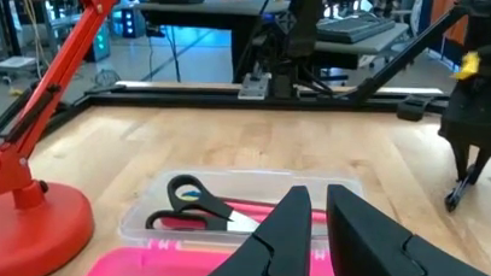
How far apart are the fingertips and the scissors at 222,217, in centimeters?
28.4 centimeters
